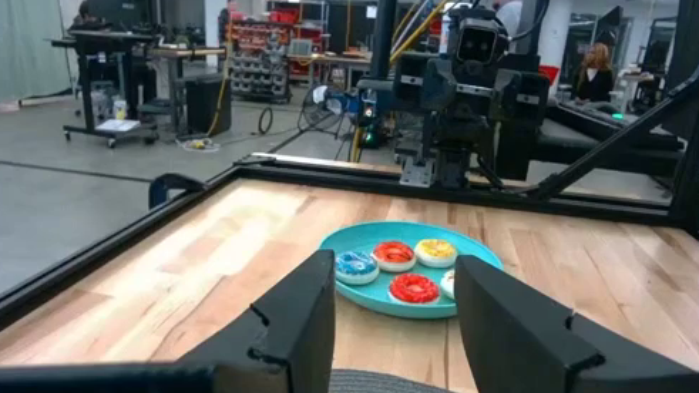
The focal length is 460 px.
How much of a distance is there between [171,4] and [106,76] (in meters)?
1.151

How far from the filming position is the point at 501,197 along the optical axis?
0.688 meters

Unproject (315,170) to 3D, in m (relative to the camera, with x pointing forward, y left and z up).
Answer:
(0.774, 0.057, 0.044)

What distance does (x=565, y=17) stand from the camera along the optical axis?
12.983ft

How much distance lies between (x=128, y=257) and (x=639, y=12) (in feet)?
14.759

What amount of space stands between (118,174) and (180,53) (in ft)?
4.347

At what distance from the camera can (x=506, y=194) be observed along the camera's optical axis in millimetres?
691

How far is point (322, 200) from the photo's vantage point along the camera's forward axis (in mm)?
664

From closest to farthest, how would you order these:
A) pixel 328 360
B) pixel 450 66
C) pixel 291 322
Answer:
pixel 291 322 → pixel 328 360 → pixel 450 66

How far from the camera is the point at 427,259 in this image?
19.16 inches

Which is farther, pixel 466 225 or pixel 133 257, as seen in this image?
pixel 466 225

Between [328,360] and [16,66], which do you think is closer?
[328,360]

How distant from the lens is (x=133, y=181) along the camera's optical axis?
2.896 meters

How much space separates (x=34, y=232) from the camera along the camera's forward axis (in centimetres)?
219.3

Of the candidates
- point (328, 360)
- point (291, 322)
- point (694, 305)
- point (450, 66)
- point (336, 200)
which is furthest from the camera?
point (336, 200)

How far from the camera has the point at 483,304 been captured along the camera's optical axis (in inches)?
3.50

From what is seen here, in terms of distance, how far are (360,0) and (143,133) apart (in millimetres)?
2414

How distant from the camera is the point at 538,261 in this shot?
0.524 metres

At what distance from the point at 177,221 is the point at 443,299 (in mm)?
331

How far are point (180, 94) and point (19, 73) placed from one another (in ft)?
4.782

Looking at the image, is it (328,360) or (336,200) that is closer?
(328,360)

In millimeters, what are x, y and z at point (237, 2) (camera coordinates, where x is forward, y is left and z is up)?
(4561, 1113, 1926)

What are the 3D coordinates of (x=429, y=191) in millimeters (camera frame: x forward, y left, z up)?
(703, -122, 8)
